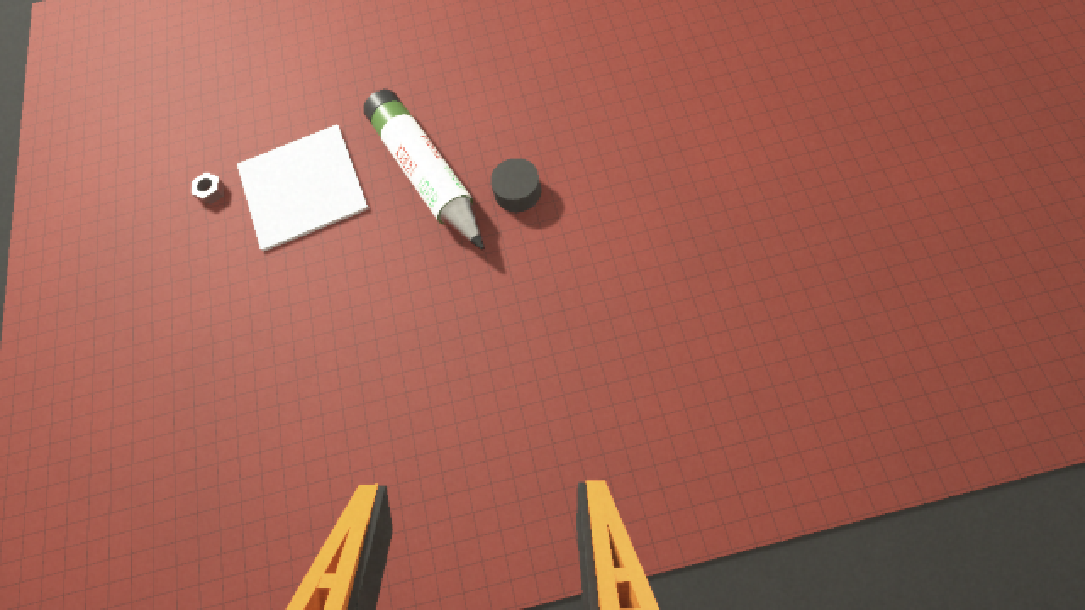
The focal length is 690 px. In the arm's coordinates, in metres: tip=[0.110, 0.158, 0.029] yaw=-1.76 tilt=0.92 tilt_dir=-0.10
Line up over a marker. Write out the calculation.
Marker: pixel (422, 165)
Going straight down, the gripper lands at: (542, 548)
Error right in the picture ≈ -0.050 m
Error up in the picture ≈ 0.167 m
Picture right, in the arm's axes = (cos(yaw), sin(yaw)) = (cos(-1.76), sin(-1.76)) = (-0.188, -0.982)
Picture up, in the arm's axes = (-sin(yaw), cos(yaw)) = (0.982, -0.188)
Move = error right × picture right + error up × picture up = -0.050 × (-0.188, -0.982) + 0.167 × (0.982, -0.188) = (0.173, 0.018) m
Target = tip + move = (0.110, 0.158) + (0.173, 0.018) = (0.283, 0.176) m
Distance to move = √(0.173² + 0.018²) = 0.174 m
Lined up before moving (within 0.02 m)? 0.174 ≥ 0.02, so no
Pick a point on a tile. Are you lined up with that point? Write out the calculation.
Tile: pixel (300, 187)
Going straight down, the gripper lands at: (542, 548)
Error right in the picture ≈ -0.116 m
Error up in the picture ≈ 0.170 m
Picture right, in the arm's axes = (cos(yaw), sin(yaw)) = (cos(-1.76), sin(-1.76)) = (-0.188, -0.982)
Picture up, in the arm's axes = (-sin(yaw), cos(yaw)) = (0.982, -0.188)
Move = error right × picture right + error up × picture up = -0.116 × (-0.188, -0.982) + 0.170 × (0.982, -0.188) = (0.189, 0.082) m
Target = tip + move = (0.110, 0.158) + (0.189, 0.082) = (0.299, 0.240) m
Distance to move = √(0.189² + 0.082²) = 0.206 m
Lined up (within 0.02 m)? 0.206 ≥ 0.02, so no
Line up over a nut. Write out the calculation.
Nut: pixel (204, 183)
Going straight down, the gripper lands at: (542, 548)
Error right in the picture ≈ -0.166 m
Error up in the picture ≈ 0.176 m
Picture right, in the arm's axes = (cos(yaw), sin(yaw)) = (cos(-1.76), sin(-1.76)) = (-0.188, -0.982)
Picture up, in the arm's axes = (-sin(yaw), cos(yaw)) = (0.982, -0.188)
Move = error right × picture right + error up × picture up = -0.166 × (-0.188, -0.982) + 0.176 × (0.982, -0.188) = (0.204, 0.130) m
Target = tip + move = (0.110, 0.158) + (0.204, 0.130) = (0.314, 0.288) m
Distance to move = √(0.204² + 0.130²) = 0.242 m
Lined up before moving (within 0.02 m)? 0.242 ≥ 0.02, so no
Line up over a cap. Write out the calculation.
Cap: pixel (516, 185)
Going straight down, the gripper lands at: (542, 548)
Error right in the picture ≈ -0.009 m
Error up in the picture ≈ 0.157 m
Picture right, in the arm's axes = (cos(yaw), sin(yaw)) = (cos(-1.76), sin(-1.76)) = (-0.188, -0.982)
Picture up, in the arm's axes = (-sin(yaw), cos(yaw)) = (0.982, -0.188)
Move = error right × picture right + error up × picture up = -0.009 × (-0.188, -0.982) + 0.157 × (0.982, -0.188) = (0.156, -0.021) m
Target = tip + move = (0.110, 0.158) + (0.156, -0.021) = (0.266, 0.137) m
Distance to move = √(0.156² + (-0.021)²) = 0.157 m
Lined up before moving (within 0.02 m)? 0.157 ≥ 0.02, so no
